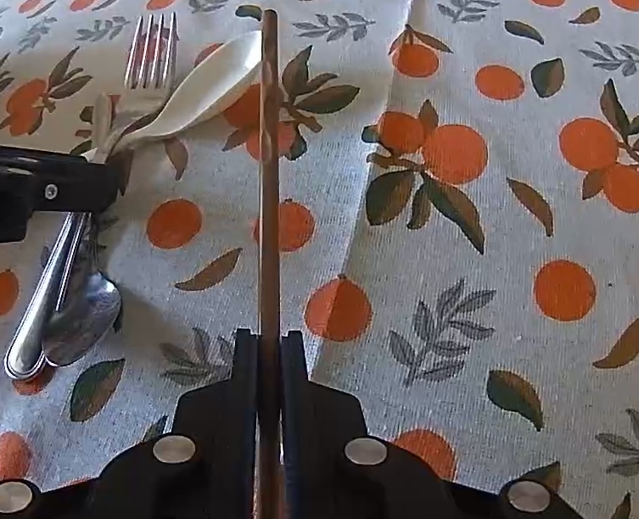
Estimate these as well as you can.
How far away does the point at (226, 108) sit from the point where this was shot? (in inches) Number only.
8.4
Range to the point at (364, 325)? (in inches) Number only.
6.2
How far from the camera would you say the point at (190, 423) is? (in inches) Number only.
3.5
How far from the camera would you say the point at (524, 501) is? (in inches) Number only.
2.8
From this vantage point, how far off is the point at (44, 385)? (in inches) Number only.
6.3
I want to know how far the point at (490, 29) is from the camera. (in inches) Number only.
8.5
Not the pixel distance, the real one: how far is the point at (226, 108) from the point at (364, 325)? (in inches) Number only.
4.5
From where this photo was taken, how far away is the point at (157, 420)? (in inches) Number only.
5.9
